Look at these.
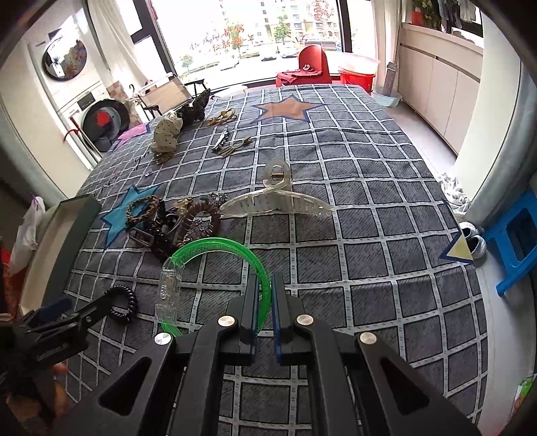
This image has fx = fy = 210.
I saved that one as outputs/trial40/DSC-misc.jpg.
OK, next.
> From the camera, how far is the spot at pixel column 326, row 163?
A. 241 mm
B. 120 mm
A. 241 mm
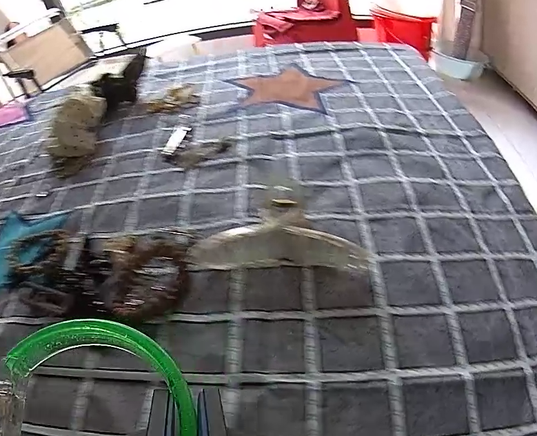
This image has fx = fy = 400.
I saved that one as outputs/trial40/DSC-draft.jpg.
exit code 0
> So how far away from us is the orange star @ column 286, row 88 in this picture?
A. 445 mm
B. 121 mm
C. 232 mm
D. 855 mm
A. 445 mm
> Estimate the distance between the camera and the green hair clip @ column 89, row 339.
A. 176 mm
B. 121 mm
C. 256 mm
B. 121 mm
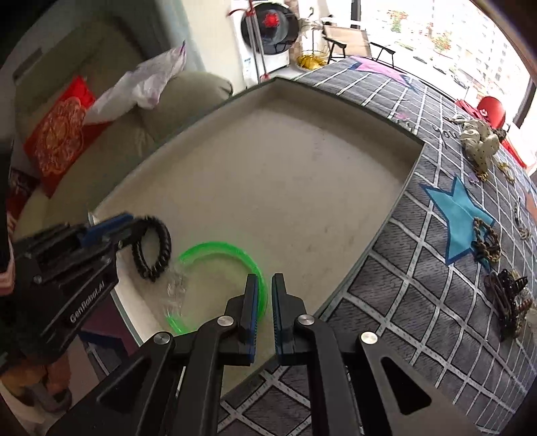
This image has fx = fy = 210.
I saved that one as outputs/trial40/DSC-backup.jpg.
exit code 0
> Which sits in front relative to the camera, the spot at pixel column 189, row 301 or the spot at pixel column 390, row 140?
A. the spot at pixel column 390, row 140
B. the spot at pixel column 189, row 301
B. the spot at pixel column 189, row 301
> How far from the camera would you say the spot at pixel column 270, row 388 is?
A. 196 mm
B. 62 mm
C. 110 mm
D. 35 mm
C. 110 mm
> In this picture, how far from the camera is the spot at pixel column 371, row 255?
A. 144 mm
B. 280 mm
A. 144 mm
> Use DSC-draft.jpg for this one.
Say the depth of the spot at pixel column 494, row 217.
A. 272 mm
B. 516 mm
A. 272 mm
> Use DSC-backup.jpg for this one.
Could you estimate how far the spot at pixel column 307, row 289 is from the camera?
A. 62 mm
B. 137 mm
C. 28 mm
B. 137 mm
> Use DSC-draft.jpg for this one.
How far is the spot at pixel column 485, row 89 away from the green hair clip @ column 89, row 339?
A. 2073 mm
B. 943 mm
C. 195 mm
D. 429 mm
A. 2073 mm
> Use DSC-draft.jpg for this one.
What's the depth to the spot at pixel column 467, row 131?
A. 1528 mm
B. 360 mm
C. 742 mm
B. 360 mm
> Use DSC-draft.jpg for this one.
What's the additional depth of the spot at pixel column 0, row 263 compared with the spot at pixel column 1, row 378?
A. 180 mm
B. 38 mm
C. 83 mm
A. 180 mm
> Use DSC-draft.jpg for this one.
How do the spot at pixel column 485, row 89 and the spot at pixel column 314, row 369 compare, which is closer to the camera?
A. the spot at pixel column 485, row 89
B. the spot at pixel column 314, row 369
B. the spot at pixel column 314, row 369
